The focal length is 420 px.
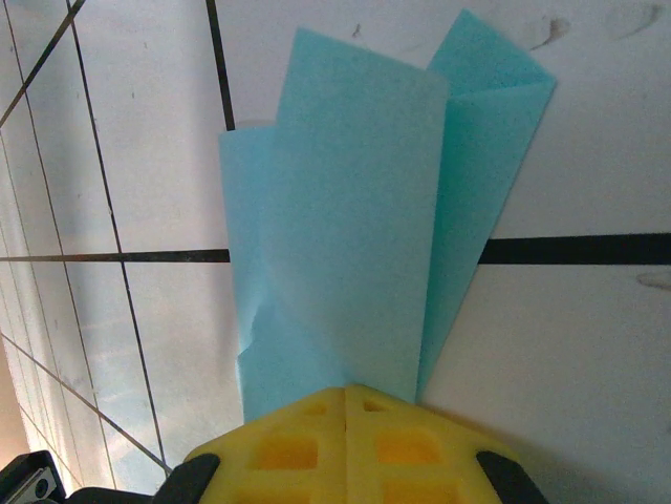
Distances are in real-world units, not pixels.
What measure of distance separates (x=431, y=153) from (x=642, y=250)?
32 millimetres

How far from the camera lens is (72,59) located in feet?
0.58

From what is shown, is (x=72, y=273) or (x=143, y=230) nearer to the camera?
(x=143, y=230)

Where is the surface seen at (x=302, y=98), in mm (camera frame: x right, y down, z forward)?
(-7, -32, 85)

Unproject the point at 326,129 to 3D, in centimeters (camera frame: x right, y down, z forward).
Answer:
(-0.2, -2.5, 8.1)

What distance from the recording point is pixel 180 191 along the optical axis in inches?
5.16

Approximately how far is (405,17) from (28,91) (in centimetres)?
25.2

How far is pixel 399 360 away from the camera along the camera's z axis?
3.18 inches

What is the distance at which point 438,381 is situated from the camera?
7.7cm

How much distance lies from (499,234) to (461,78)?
0.03 metres

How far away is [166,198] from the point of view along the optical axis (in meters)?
0.14

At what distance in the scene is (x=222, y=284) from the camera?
0.12 meters

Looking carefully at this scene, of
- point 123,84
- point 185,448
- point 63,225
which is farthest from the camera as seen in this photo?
point 63,225

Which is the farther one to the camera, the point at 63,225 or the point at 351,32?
the point at 63,225

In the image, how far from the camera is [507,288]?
65 millimetres

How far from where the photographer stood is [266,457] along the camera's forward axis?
2.79 inches

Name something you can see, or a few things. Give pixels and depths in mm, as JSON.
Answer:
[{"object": "paper", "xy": [346, 231], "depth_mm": 82}]

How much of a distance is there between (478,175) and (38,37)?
236 millimetres
